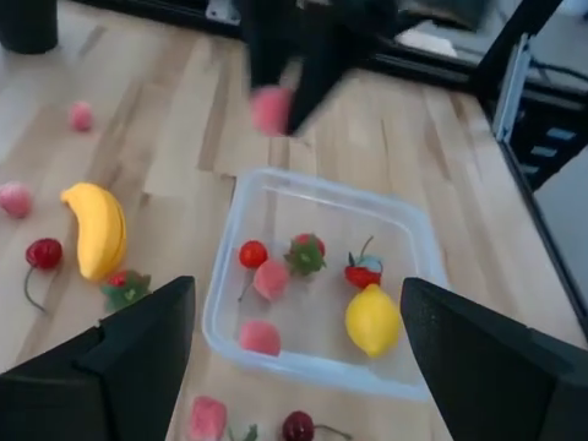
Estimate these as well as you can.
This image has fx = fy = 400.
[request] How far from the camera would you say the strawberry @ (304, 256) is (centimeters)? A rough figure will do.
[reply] About 34 cm
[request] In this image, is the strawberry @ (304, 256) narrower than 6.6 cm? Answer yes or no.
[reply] Yes
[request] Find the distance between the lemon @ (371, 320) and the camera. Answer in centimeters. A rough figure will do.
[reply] About 31 cm
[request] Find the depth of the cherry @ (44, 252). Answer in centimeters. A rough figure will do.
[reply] About 30 cm
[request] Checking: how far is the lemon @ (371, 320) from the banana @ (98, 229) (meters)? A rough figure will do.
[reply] About 0.23 m
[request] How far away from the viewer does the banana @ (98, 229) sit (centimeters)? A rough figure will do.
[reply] About 31 cm
